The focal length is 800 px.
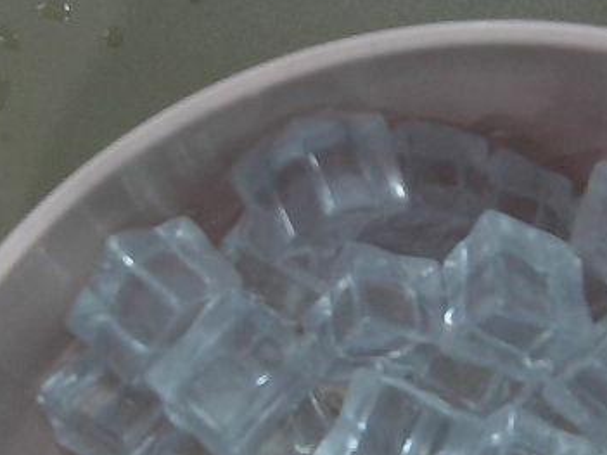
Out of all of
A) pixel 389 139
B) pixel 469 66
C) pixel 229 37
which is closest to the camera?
pixel 469 66

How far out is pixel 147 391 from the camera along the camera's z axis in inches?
6.08

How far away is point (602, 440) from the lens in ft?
0.508

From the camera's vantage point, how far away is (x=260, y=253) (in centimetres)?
15.6

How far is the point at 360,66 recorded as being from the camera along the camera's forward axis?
12.2 centimetres

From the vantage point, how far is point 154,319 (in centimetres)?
15.3

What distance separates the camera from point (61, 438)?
0.157 m

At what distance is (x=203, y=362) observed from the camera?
15.5 centimetres

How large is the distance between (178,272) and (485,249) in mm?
59

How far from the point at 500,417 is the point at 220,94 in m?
0.084

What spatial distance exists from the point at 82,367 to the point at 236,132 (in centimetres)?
5.7

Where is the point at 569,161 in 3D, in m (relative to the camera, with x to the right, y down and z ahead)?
(0.052, -0.013, 0.155)

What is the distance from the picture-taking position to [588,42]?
11.4 centimetres

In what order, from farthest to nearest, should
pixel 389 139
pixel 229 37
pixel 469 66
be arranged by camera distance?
pixel 229 37 → pixel 389 139 → pixel 469 66

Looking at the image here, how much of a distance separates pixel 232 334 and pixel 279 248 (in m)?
0.019

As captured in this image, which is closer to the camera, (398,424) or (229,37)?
(398,424)

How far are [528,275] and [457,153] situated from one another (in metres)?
0.027

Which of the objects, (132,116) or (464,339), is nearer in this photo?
(464,339)

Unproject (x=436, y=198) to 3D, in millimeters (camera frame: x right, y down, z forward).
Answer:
(26, -6, 158)

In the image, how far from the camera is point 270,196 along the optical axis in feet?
0.498

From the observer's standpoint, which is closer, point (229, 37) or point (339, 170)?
point (339, 170)

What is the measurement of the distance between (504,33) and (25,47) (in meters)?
0.147

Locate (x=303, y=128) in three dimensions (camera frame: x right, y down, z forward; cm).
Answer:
(0.0, -1.7, 14.2)
